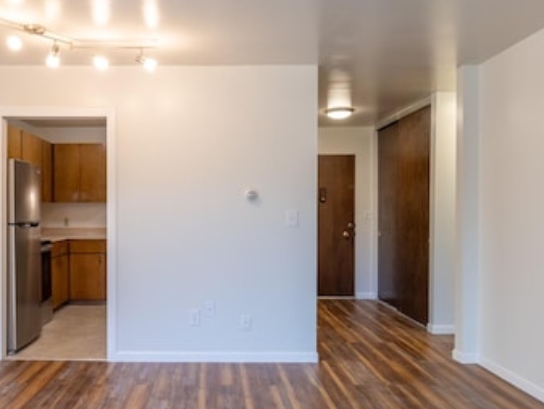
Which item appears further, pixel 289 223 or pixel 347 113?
pixel 347 113

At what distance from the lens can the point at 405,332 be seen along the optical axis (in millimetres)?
4955

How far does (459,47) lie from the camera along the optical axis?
3.53 metres

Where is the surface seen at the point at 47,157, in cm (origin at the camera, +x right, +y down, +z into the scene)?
(-307, -64, 553)

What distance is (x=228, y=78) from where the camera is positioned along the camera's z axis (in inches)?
147

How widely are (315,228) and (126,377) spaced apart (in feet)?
6.49

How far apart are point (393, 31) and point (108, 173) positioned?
2432 mm

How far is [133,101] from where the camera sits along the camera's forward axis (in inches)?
143

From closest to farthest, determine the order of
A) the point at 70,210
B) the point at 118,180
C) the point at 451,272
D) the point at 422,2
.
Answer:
1. the point at 422,2
2. the point at 118,180
3. the point at 451,272
4. the point at 70,210

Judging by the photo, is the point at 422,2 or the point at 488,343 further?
the point at 488,343

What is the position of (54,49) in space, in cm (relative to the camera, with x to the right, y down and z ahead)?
(-152, -108, 285)

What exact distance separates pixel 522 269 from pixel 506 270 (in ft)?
0.59

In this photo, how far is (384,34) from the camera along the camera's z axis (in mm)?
3155

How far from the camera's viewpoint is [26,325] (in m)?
3.81

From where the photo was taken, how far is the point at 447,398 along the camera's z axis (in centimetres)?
322

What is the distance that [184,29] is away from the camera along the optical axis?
9.52 ft

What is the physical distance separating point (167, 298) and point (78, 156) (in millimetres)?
3163

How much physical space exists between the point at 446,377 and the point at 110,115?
11.4 feet

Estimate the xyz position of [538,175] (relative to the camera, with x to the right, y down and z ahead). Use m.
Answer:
(1.82, -0.20, 3.34)

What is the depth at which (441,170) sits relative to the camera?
4.95 meters

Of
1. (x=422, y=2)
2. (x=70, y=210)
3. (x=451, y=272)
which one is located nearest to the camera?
(x=422, y=2)

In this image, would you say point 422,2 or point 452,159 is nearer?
point 422,2

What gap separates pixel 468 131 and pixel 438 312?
2.03 meters
